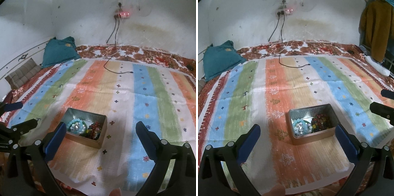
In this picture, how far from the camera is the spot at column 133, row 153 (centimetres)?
Approximately 23.0 cm
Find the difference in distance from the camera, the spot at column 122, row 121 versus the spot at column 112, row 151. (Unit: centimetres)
Approximately 7.8 cm
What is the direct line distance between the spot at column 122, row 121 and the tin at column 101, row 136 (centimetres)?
Approximately 11.6 cm
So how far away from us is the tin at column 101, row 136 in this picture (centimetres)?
Approximately 24.5 cm
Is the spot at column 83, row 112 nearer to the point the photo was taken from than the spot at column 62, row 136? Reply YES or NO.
NO
